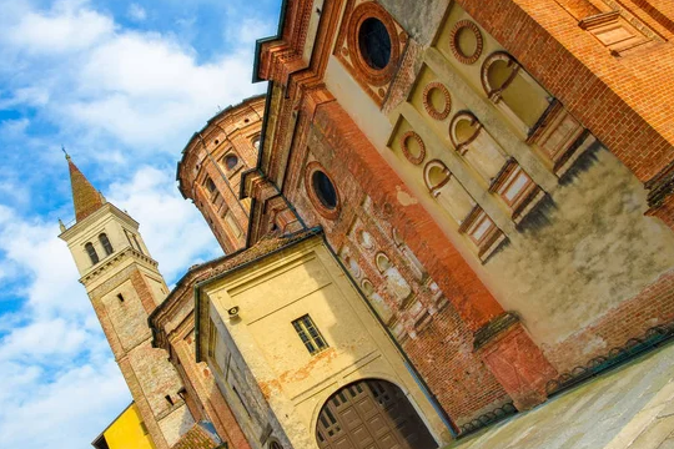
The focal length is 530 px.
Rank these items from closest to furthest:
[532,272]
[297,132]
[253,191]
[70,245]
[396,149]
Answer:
[532,272] < [396,149] < [297,132] < [253,191] < [70,245]

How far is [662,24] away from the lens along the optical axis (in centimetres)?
812

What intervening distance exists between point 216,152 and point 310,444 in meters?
18.3

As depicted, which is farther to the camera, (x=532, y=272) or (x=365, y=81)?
(x=365, y=81)

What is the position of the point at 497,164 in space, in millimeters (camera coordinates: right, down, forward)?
(2593, -978, 8705)

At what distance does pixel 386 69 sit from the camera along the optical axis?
33.8 ft

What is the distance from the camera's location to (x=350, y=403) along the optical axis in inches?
497

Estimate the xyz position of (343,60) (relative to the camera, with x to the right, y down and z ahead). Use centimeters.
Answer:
(14, -352, 1147)

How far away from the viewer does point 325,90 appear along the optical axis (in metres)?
12.5

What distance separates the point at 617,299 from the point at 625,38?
3675 mm

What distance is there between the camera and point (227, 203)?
26497 mm

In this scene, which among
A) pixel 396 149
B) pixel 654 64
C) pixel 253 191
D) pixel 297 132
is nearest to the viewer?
pixel 654 64

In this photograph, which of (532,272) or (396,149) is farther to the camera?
(396,149)

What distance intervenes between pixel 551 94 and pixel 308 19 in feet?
21.7

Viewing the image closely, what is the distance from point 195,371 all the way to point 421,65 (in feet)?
53.8

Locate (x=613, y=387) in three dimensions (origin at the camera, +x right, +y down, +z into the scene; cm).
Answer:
(317, 187, 617)

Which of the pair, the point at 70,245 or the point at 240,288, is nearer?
the point at 240,288

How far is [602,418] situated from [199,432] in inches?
721

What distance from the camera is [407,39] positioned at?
9450 mm

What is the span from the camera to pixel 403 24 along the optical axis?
9287 mm

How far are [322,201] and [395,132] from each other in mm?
4018

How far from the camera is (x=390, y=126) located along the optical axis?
10745 mm

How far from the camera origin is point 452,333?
35.7ft
